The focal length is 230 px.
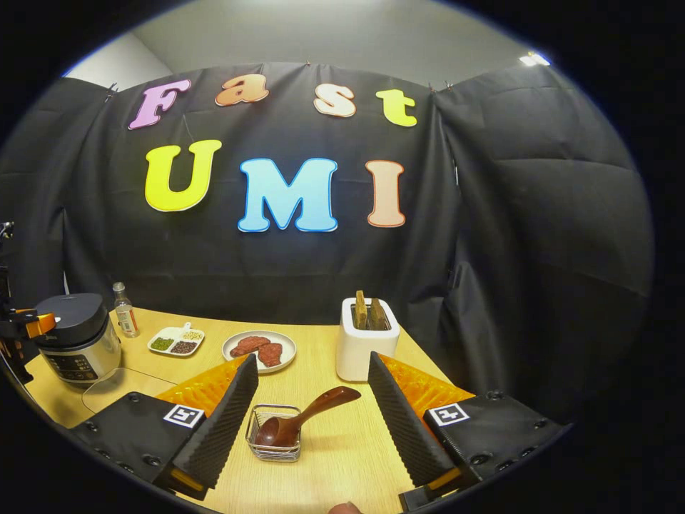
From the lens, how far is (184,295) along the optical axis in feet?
2.382

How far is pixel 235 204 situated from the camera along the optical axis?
75.0 cm

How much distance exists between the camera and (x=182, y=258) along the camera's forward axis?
71.0 cm

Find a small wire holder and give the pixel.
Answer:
[274, 453]

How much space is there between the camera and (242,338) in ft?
1.928

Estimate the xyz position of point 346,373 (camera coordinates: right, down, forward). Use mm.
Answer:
(17, 297, 453)

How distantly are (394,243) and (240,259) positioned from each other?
0.616m

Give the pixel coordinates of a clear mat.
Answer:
(115,385)

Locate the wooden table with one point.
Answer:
(340, 464)

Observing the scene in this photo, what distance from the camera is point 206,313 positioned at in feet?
2.498

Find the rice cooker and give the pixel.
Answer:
[77,346]

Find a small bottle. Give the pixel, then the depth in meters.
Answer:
(123, 319), 0.423 meters

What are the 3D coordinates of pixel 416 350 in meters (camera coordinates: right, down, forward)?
(0.224, 0.302, 0.591)

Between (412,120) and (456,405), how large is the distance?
1.228 meters

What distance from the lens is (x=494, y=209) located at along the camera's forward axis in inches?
28.31

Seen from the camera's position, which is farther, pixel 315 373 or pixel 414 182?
pixel 414 182

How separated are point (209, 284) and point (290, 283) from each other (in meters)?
0.319

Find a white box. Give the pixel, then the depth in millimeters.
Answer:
(364,349), 431 millimeters

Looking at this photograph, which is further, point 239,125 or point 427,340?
point 427,340

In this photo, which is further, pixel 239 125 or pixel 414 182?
pixel 414 182

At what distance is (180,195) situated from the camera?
66.5cm

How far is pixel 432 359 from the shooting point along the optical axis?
91.7cm

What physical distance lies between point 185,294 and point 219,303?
148 mm
